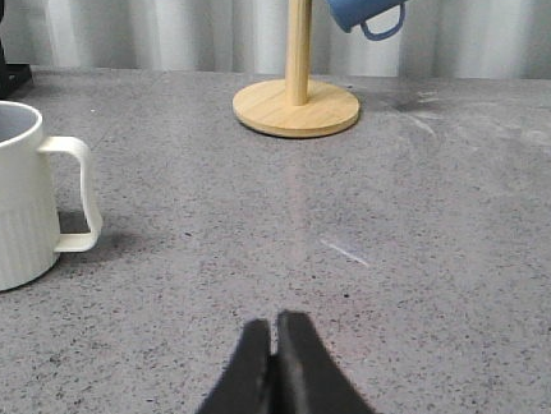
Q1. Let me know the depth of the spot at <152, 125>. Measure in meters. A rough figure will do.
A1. 0.61

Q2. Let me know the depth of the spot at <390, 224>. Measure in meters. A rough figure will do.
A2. 0.45

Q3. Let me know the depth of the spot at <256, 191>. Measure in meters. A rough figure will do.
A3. 0.49

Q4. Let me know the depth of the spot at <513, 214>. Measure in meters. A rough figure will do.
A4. 0.46

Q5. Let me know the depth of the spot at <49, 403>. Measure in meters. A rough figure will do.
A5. 0.31

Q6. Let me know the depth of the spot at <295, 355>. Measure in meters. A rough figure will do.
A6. 0.10

